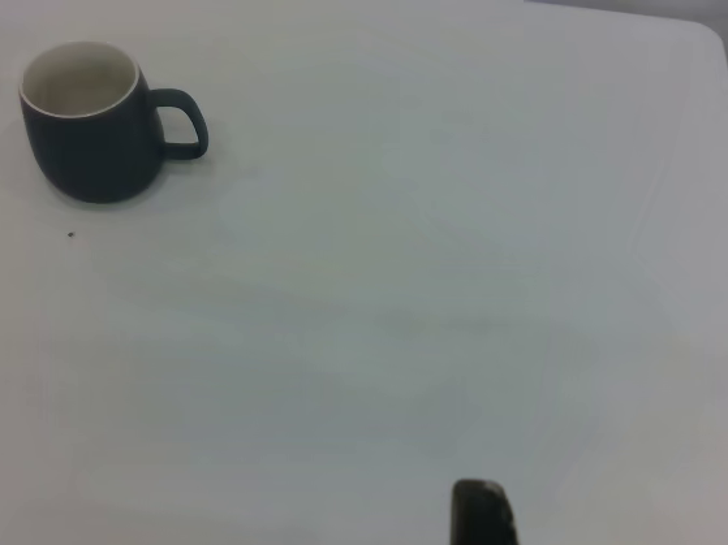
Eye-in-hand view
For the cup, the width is 10.2 cm.
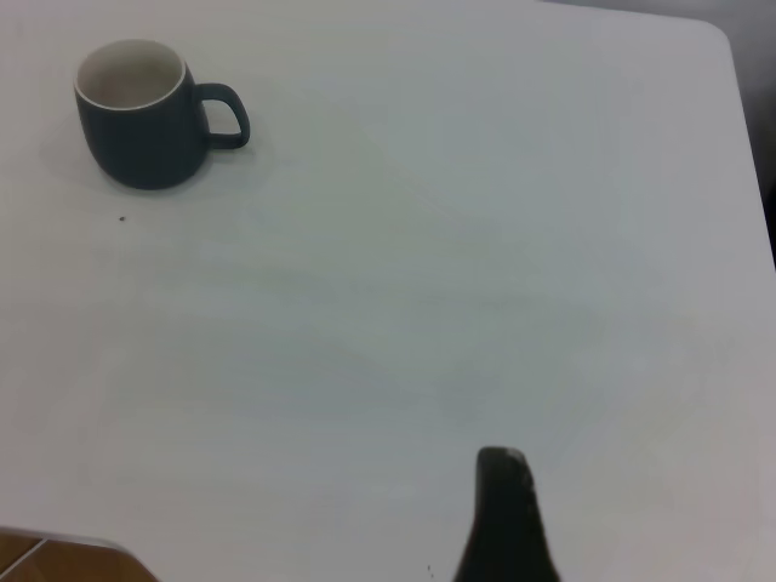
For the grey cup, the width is 10.0 cm.
